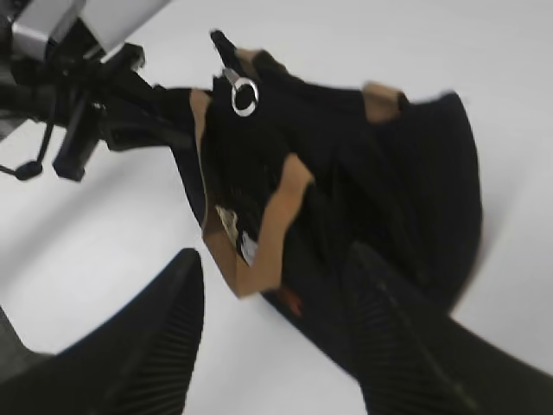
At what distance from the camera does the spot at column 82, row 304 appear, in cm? About 47.9 centimetres.
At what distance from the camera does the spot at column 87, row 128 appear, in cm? About 37.0 centimetres.
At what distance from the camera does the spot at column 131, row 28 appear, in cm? About 88.0 centimetres.
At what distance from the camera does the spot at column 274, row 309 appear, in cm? About 39.0 centimetres.
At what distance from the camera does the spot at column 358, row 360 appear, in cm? About 10.6 centimetres.
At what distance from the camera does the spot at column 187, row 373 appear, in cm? About 10.2 centimetres.
